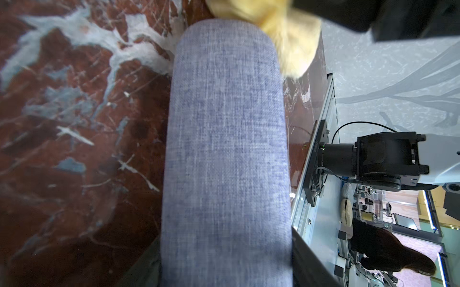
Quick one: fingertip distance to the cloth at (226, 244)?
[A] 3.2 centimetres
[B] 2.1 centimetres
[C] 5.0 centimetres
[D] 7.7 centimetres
A
